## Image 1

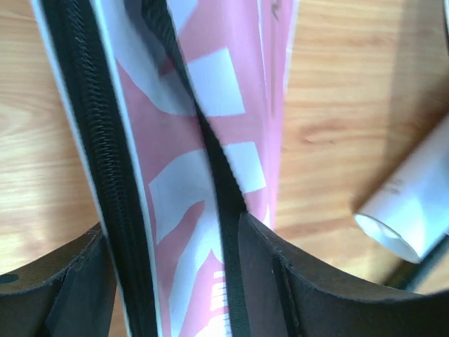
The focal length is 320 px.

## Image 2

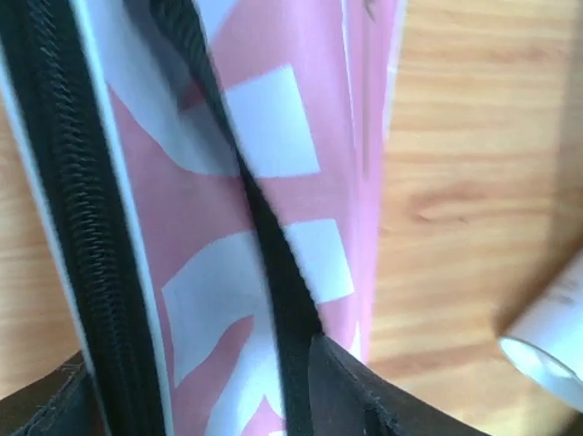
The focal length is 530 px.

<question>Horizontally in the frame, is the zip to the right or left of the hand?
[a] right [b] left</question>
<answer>[b]</answer>
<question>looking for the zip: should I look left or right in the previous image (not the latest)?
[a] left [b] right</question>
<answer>[a]</answer>
